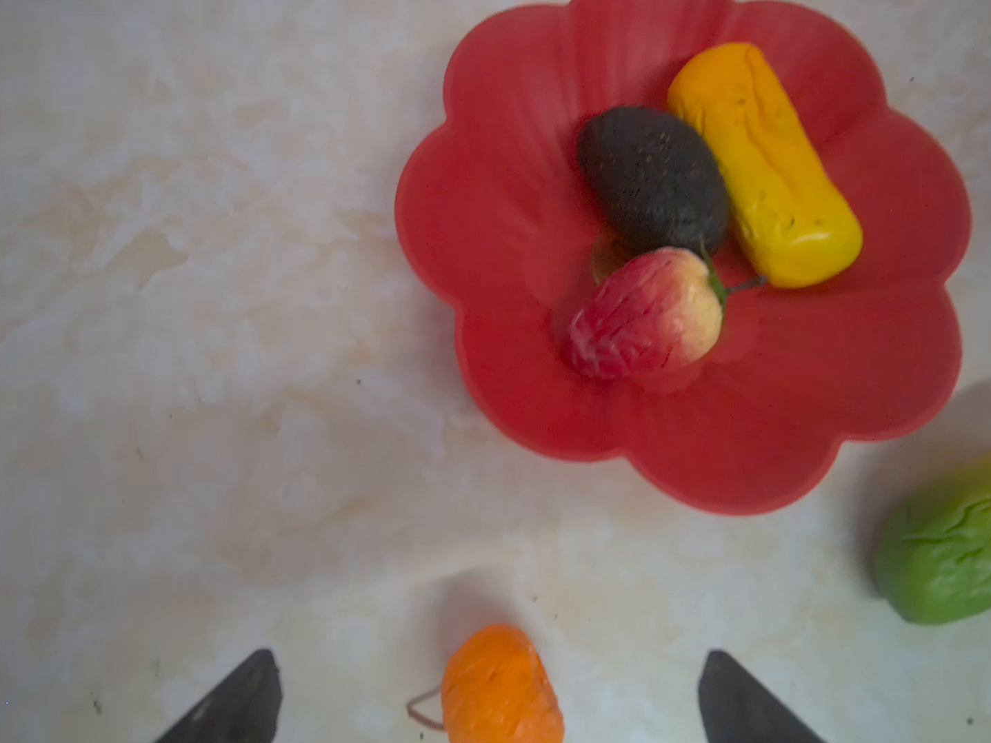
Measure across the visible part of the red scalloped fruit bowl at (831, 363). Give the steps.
Physical size: about 24.2 cm
Edges: (407, 257), (961, 257)
Apparent size = 961 - 407 = 554 px
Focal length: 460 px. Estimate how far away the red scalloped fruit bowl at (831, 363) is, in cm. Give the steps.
Distance from the camera = focal length * physical size / apparent size = 460 * 24.2 / 554 = 20.1 cm
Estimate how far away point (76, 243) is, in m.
0.248
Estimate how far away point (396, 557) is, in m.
0.216
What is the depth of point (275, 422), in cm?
22.9
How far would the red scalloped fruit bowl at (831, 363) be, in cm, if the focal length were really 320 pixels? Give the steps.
Distance from the camera = focal length * physical size / apparent size = 320 * 24.2 / 554 = 14.0 cm
